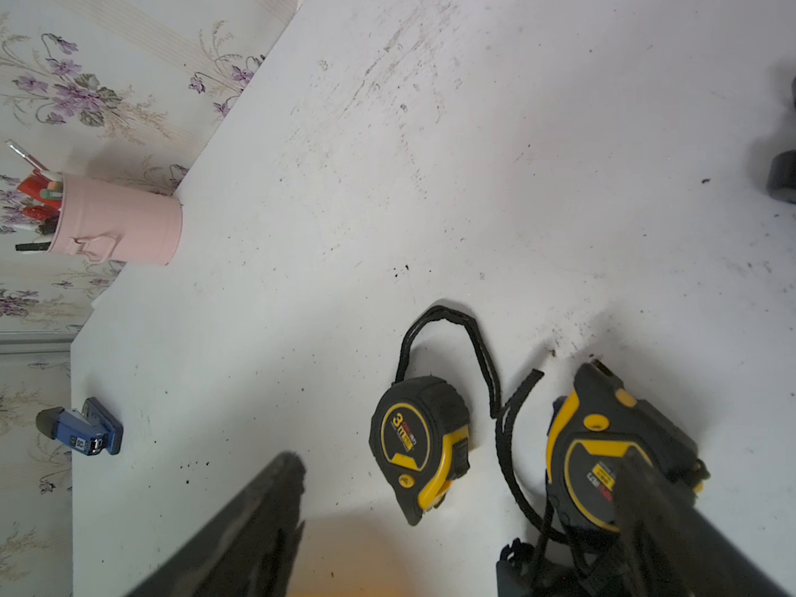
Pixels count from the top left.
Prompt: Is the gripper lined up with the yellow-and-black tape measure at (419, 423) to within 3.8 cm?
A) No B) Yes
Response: A

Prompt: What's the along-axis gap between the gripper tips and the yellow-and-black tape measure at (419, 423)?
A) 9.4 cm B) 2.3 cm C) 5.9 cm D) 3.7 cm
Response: A

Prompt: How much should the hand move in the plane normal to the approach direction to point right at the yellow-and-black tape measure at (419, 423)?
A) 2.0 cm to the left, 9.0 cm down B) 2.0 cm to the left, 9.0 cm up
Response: A

